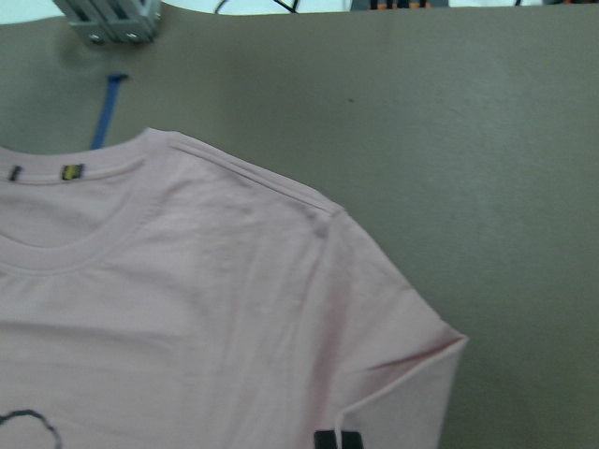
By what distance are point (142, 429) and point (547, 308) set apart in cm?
23.4

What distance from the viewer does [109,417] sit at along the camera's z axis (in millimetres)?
252

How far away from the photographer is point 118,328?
0.886 ft

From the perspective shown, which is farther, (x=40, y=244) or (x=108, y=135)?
(x=108, y=135)

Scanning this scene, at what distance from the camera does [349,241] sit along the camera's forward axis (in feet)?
0.866

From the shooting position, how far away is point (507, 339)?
0.232m

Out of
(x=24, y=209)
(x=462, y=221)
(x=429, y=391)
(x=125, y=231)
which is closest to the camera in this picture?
(x=429, y=391)

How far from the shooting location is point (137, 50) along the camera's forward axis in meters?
0.345

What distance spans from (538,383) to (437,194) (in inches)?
4.56

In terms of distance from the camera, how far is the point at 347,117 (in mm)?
294

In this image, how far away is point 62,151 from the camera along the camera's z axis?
12.79 inches

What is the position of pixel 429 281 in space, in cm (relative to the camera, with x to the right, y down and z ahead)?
(7.4, 3.3, 24.9)

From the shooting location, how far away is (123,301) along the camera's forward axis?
276 mm

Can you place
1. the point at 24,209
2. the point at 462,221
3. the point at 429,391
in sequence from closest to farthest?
the point at 429,391, the point at 462,221, the point at 24,209

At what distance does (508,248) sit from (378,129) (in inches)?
4.30

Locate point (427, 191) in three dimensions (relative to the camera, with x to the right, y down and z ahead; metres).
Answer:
(0.078, -0.020, 0.267)

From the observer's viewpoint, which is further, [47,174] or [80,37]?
[80,37]

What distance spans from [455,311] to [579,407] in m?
0.074

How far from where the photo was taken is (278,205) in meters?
0.280

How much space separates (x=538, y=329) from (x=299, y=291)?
0.132m

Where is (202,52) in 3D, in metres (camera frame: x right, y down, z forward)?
(-0.076, -0.131, 0.333)

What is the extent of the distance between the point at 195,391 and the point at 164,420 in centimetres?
2.3
